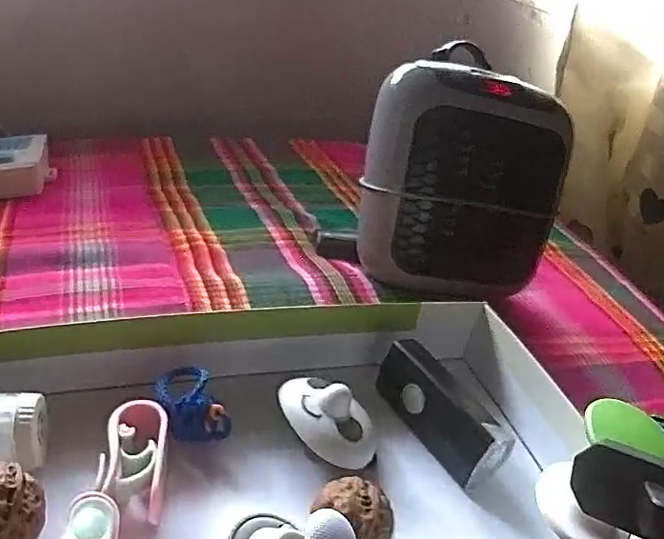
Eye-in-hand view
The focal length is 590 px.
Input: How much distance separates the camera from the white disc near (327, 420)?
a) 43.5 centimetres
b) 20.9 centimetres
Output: b
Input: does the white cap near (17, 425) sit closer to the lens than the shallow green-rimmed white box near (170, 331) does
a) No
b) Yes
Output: b
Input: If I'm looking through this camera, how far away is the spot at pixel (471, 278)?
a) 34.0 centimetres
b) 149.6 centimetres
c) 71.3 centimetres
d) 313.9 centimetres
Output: a
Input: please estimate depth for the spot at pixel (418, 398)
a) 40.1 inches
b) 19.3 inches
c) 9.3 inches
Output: c
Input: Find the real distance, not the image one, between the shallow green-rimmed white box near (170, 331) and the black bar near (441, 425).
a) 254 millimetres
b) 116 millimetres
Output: b
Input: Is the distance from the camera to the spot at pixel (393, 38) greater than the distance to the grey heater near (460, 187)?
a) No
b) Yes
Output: b
